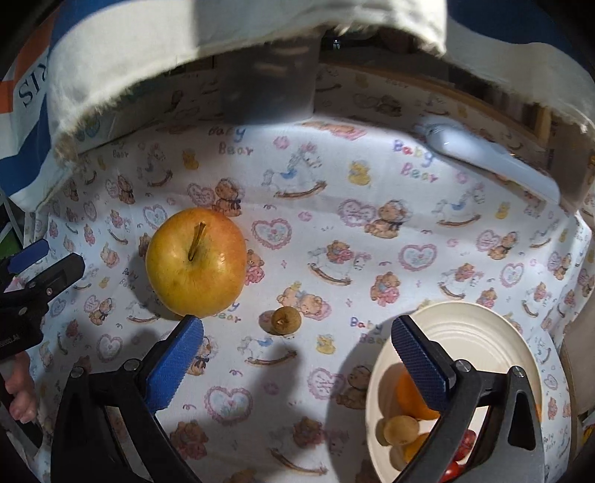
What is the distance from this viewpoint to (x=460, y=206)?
14.1 centimetres

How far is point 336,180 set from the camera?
153mm

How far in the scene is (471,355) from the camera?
14.8 centimetres

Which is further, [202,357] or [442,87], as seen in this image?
[442,87]

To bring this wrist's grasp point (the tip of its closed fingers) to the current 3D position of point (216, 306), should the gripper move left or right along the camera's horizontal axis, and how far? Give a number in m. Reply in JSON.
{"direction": "left", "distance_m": 0.060}

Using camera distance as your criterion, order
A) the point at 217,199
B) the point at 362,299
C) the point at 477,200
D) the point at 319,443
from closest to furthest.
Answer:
the point at 319,443, the point at 477,200, the point at 217,199, the point at 362,299

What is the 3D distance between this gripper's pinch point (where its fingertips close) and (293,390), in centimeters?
6.8

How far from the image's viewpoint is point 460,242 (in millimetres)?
163

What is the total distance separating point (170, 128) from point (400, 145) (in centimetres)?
18.2

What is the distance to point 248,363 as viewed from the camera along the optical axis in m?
0.159

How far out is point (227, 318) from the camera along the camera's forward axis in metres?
0.190

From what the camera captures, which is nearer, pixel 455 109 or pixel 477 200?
pixel 477 200

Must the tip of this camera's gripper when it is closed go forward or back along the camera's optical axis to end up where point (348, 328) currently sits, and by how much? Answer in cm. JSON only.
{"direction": "forward", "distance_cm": 5.7}

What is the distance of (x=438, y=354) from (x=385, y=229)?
120 mm

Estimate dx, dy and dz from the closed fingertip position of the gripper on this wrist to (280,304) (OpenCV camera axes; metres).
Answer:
(-0.017, 0.013, 0.075)

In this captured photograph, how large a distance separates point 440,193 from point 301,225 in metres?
0.115

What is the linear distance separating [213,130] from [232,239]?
84mm

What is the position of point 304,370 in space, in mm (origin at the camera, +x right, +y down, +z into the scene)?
(5, 92, 158)

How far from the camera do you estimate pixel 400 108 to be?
18.7cm

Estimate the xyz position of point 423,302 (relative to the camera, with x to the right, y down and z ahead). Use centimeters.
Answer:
(12.6, 5.2, 19.9)

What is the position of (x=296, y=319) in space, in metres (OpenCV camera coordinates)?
(-0.001, 0.054, 0.173)

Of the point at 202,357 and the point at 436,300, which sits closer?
the point at 202,357

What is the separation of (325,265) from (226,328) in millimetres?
105

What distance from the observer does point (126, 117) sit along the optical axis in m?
0.150

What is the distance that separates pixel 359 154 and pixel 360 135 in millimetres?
14

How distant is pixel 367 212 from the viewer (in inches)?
6.57

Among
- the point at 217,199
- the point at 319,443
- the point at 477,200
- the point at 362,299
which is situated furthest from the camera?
the point at 362,299
